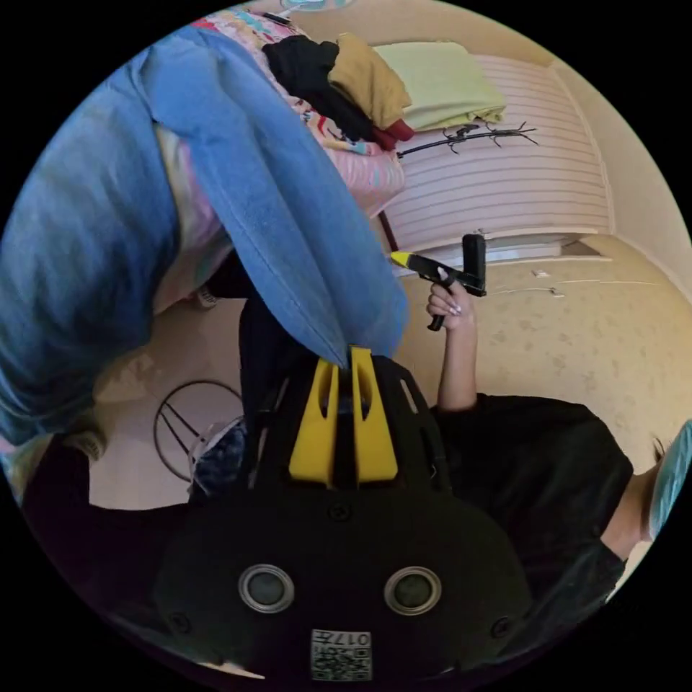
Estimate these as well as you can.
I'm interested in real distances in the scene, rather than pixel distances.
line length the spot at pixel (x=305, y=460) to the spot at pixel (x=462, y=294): 389 millimeters
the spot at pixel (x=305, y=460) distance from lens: 64 millimeters
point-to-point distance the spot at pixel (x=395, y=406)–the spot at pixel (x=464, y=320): 364 millimeters
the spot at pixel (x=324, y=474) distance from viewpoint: 61 millimeters
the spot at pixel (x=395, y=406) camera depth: 85 millimeters
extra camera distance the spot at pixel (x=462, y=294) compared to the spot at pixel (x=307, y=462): 277 millimeters
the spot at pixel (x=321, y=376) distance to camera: 99 millimeters
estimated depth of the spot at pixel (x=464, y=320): 367 millimeters
